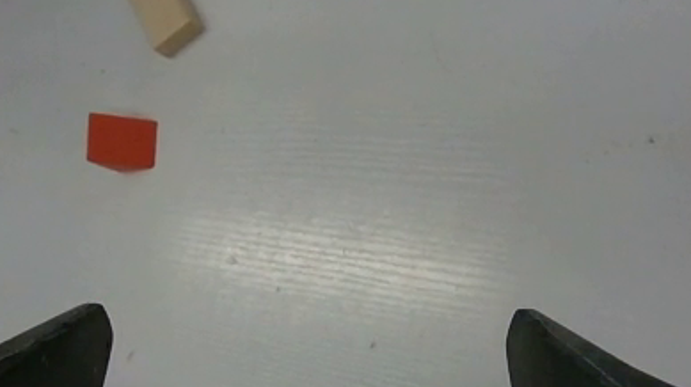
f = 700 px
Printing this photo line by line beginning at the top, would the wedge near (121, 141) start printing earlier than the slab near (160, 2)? no
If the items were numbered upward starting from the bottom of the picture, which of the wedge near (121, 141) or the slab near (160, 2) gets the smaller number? the wedge
